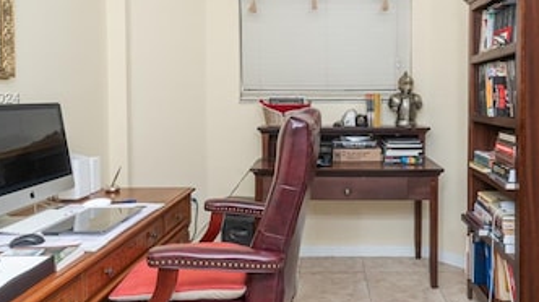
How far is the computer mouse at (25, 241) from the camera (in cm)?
129.3
